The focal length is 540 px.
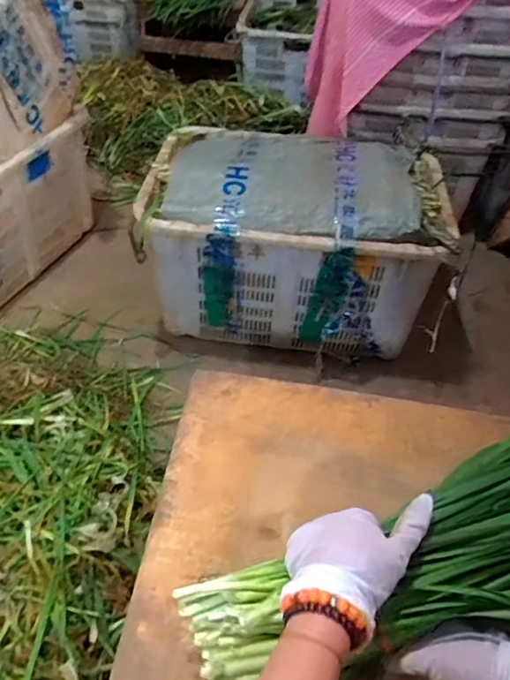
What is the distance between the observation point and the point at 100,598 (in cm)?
81.2

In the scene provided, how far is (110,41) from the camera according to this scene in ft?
6.68

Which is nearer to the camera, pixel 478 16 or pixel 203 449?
pixel 203 449

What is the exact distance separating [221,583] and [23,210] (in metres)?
1.12

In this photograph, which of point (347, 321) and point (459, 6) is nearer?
point (347, 321)

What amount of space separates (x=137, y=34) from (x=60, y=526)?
1.81 meters

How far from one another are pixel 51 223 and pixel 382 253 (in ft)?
2.87

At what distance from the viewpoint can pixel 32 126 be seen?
4.166 ft

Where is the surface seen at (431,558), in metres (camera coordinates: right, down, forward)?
(0.146, 0.181, 0.449)

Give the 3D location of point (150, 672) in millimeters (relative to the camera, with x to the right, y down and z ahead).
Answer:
(-92, 291, 476)

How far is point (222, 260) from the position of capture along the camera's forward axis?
3.709 feet

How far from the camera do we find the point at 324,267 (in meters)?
1.09

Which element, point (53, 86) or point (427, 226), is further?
point (53, 86)

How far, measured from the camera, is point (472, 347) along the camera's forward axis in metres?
1.39

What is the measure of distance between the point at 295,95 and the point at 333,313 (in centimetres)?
109.0

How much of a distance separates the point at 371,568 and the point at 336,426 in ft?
0.84

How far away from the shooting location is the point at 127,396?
47.51 inches

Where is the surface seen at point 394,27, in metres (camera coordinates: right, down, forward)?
(0.326, -0.727, 1.265)

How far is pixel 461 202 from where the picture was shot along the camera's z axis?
5.370 ft

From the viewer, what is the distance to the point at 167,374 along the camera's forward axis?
127.2 cm

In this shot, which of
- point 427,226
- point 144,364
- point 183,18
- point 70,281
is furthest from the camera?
point 183,18

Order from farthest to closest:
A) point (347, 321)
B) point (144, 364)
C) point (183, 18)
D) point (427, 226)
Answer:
point (183, 18)
point (144, 364)
point (347, 321)
point (427, 226)

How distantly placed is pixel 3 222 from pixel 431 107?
1.06 metres
